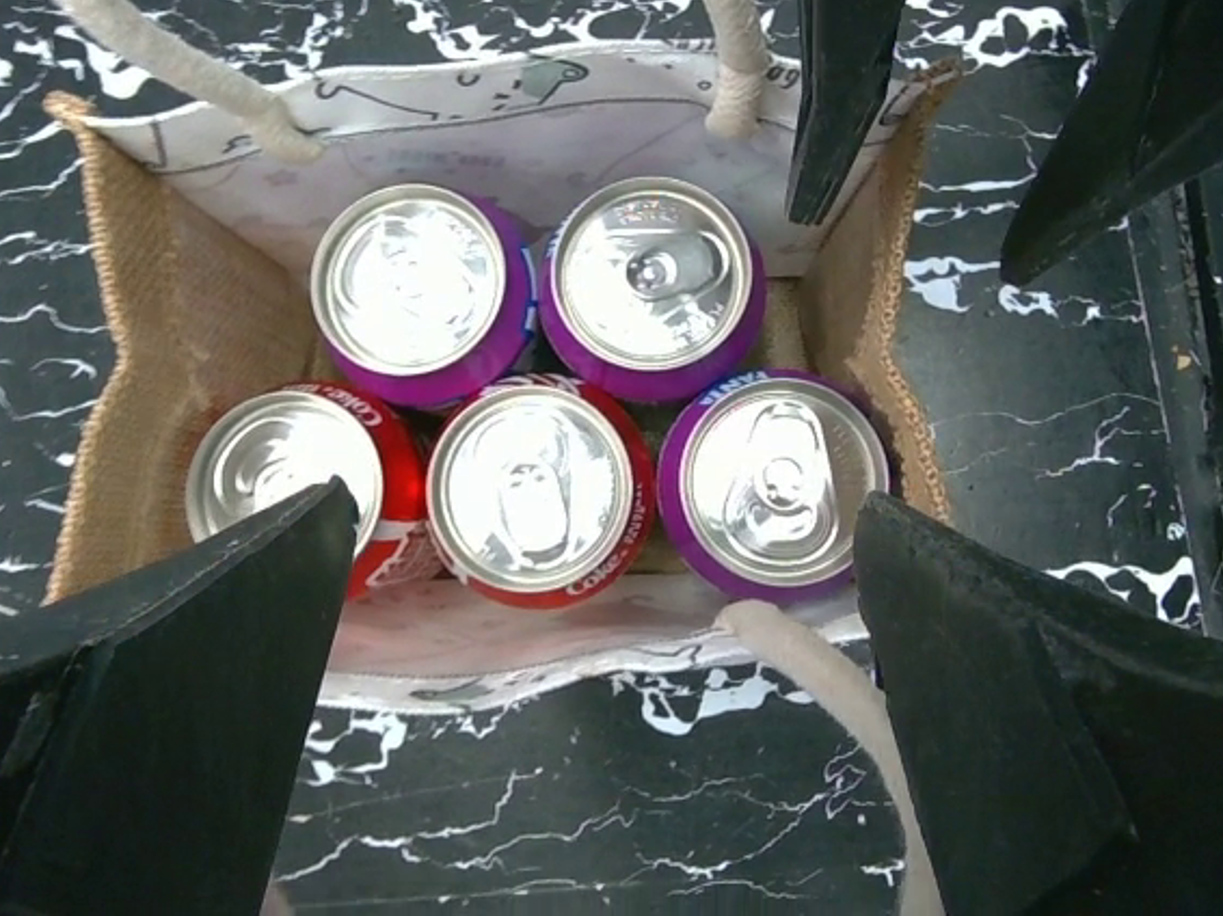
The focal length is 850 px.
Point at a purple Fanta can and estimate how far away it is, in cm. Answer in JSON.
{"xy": [424, 294], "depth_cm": 23.2}
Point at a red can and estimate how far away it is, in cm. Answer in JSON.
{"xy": [541, 474], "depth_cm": 22.3}
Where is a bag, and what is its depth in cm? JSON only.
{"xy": [214, 197], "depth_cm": 23.5}
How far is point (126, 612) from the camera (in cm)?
8.9
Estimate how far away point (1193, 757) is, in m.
0.063
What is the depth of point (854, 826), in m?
0.314
